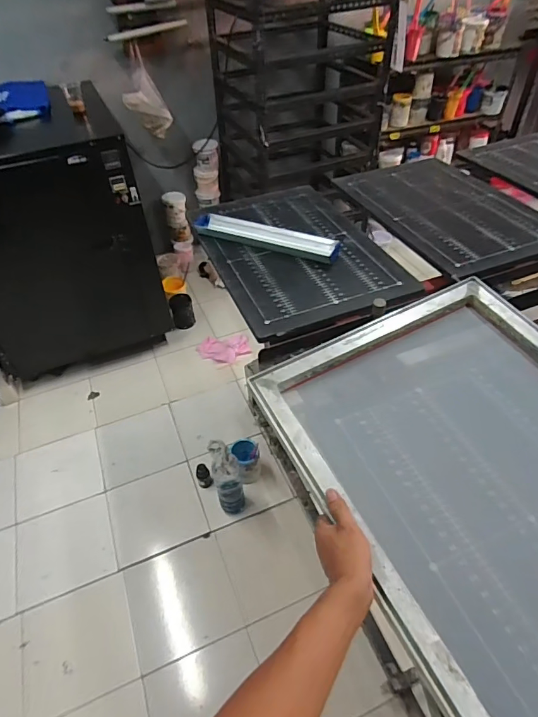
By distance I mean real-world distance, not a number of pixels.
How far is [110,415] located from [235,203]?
0.99m

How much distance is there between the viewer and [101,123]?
157.4cm

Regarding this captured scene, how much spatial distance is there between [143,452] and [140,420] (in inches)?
5.57

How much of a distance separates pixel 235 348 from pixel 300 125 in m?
1.25

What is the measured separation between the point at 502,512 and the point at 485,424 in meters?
0.15

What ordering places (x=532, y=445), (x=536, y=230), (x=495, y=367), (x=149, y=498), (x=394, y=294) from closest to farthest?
(x=532, y=445) < (x=495, y=367) < (x=394, y=294) < (x=536, y=230) < (x=149, y=498)

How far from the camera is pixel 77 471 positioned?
5.241 ft

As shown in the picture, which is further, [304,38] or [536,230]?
[304,38]

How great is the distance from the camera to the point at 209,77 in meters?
1.97

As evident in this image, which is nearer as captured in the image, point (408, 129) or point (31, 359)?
point (31, 359)

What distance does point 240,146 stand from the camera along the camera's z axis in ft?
7.13

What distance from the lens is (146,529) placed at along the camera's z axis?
1437mm

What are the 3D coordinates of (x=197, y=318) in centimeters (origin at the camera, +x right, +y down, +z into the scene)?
(-34.1, -19.2, 210.1)

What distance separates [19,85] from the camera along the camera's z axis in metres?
1.62

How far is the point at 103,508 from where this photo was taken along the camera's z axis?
1.49 metres

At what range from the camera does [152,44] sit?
5.837ft

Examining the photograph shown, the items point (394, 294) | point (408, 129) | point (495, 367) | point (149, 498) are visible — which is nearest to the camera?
point (495, 367)

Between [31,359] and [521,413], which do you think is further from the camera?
[31,359]

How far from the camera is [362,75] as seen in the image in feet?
6.78

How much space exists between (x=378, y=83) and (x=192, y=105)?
0.84 meters

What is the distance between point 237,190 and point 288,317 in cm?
165.0

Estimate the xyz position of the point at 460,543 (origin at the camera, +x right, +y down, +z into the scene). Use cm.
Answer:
(24.8, 24.0, 56.8)

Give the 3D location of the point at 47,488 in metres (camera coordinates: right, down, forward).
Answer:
(-0.779, 0.457, 1.541)
